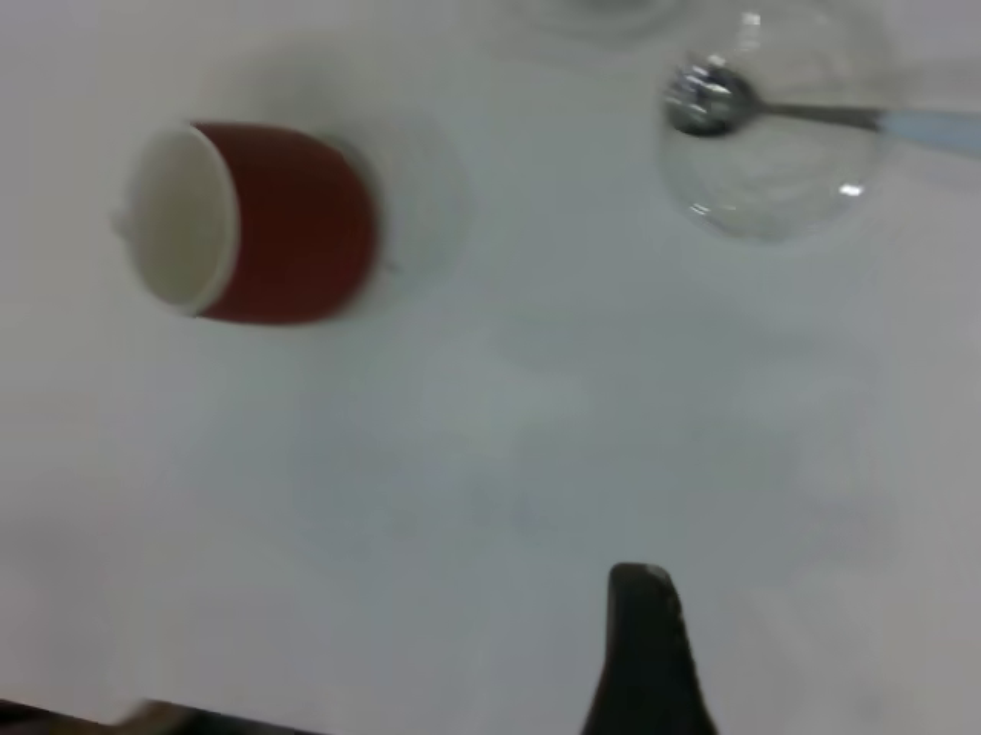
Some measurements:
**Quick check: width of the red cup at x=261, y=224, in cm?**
To grasp the red cup at x=261, y=224, the gripper must open about 11.7cm.

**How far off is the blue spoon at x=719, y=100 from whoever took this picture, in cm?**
From the viewpoint of this photo, the blue spoon at x=719, y=100 is 36.0cm away.

